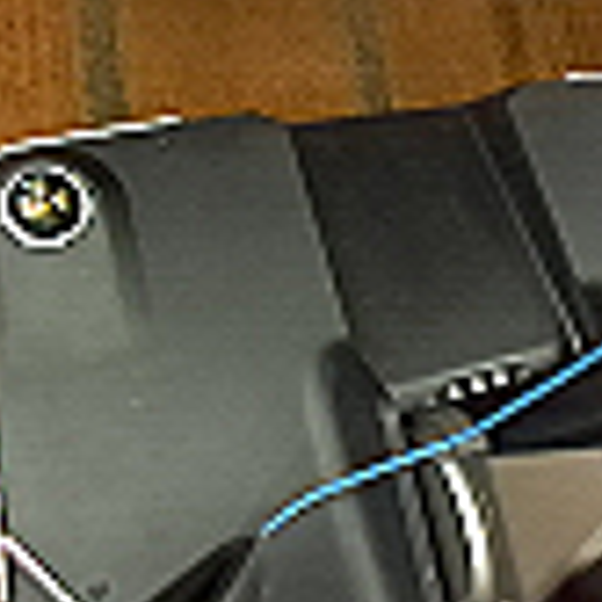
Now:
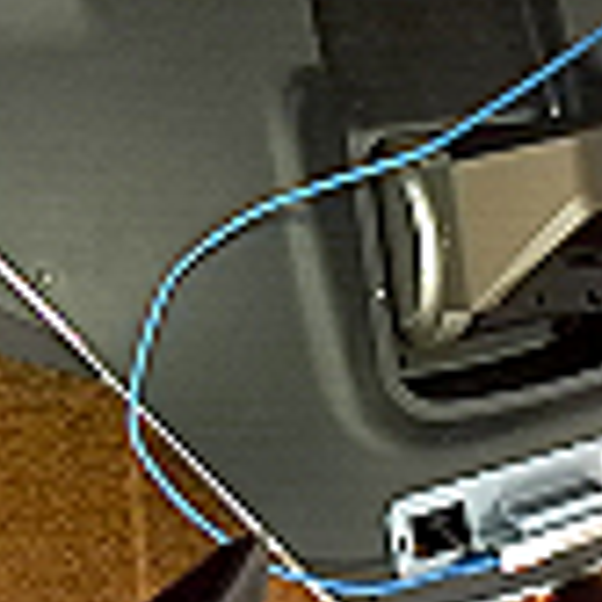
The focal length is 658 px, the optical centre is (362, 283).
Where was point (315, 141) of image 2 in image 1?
[351, 411]
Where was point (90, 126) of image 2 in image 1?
[137, 428]
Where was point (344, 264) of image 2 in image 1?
[392, 535]
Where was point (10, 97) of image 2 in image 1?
[64, 412]
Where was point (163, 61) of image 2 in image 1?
[203, 355]
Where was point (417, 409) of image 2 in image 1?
out of view
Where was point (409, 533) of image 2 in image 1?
out of view
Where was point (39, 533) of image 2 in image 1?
out of view
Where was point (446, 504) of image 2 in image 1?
out of view
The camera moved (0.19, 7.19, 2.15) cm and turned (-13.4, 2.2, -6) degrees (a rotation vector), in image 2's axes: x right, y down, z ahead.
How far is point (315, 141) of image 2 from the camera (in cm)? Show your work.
In image 1: (351, 411)
Lens distortion: small
Without the rotation = (351, 411) rotated by (13.4, -2.2, 6) degrees = (321, 253)
Disparity in y = 253 − 141 = 112 px
Pixels from centre = 253 − 283 = -30 px
Depth = (focal length × move down − pixels from centre × move ahead) ÷ disparity = (658 × 7.19 − (-30) × 2.15) ÷ 112 = (4731.02 − (-64.5)) ÷ 112 = 4795.52 ÷ 112 = 42.8 cm
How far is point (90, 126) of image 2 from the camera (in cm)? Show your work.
In image 1: (137, 428)
Lens distortion: small
Without the rotation = (137, 428) rotated by (13.4, -2.2, 6) degrees = (107, 248)
Disparity in y = 248 − 126 = 122 px
Pixels from centre = 248 − 283 = -35 px
Depth = (focal length × move down − pixels from centre × move ahead) ÷ disparity = (658 × 7.19 − (-35) × 2.15) ÷ 122 = (4731.02 − (-75.25)) ÷ 122 = 4806.27 ÷ 122 = 39.4 cm
